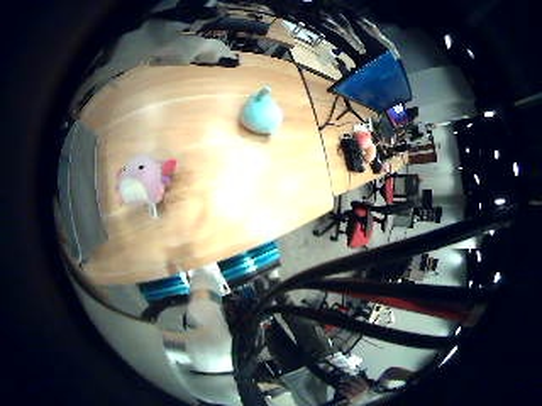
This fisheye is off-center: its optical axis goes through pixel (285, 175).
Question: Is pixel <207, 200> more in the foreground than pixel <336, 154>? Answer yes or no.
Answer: yes

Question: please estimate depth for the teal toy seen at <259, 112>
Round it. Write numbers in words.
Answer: thirty centimetres

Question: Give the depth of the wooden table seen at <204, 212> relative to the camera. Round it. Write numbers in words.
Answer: twenty-nine centimetres

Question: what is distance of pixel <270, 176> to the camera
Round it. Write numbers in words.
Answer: thirty-nine centimetres

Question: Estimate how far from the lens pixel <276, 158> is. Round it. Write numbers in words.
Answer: forty-one centimetres

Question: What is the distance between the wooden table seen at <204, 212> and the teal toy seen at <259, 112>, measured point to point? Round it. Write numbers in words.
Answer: thirty centimetres

